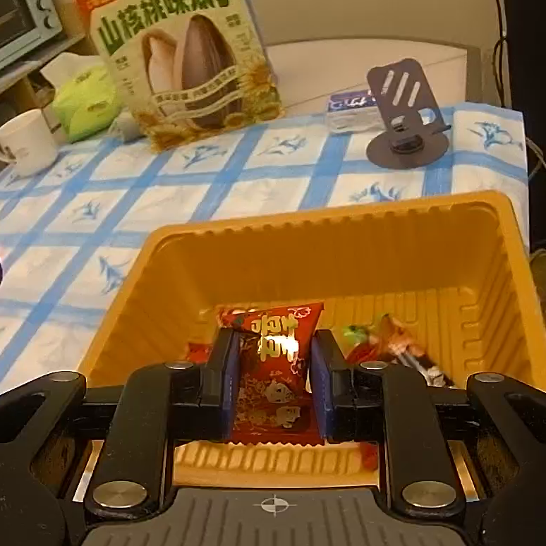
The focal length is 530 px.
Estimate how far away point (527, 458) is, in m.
0.061
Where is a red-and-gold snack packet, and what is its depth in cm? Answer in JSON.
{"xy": [273, 374], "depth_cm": 13.1}
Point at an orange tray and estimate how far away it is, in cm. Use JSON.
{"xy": [332, 245], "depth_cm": 38.6}
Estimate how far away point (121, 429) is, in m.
0.072
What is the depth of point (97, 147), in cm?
80.3
